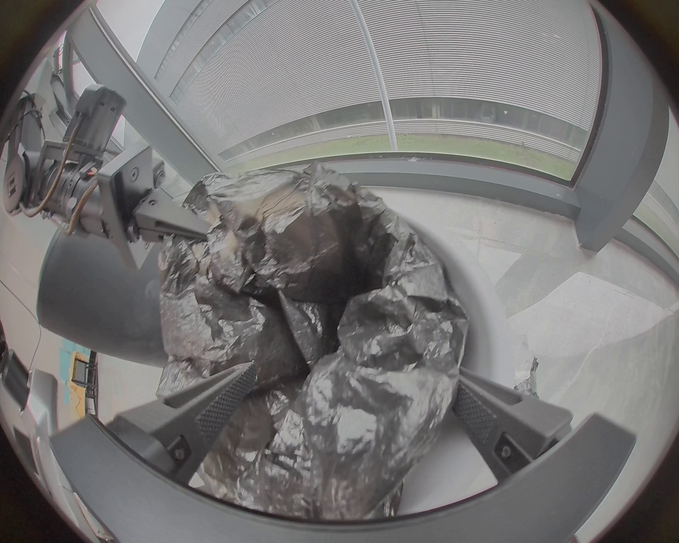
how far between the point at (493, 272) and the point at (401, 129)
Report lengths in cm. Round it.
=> 38 centimetres
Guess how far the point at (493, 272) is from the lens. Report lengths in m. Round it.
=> 0.27 metres
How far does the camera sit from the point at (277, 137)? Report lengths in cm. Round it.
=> 51 centimetres
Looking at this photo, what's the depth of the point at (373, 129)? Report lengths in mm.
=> 392 millimetres
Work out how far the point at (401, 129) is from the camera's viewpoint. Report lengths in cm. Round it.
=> 36 centimetres
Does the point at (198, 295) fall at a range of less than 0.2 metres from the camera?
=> yep
